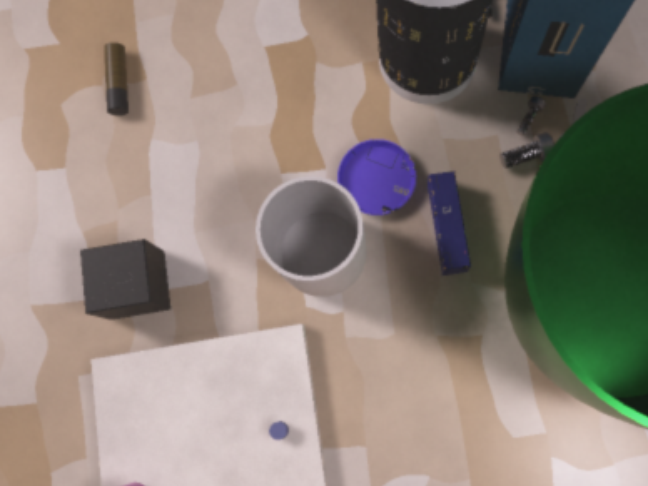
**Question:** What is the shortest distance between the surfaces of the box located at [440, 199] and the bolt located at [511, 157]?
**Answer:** Around 3.6 cm.

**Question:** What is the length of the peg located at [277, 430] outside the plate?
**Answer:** Around 1.0 cm.

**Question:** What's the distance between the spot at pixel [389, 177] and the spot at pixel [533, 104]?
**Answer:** Around 11.2 cm.

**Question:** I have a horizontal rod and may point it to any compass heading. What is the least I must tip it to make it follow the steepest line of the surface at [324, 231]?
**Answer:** Around 0°.

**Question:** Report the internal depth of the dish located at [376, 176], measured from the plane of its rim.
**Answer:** Around 0.7 cm.

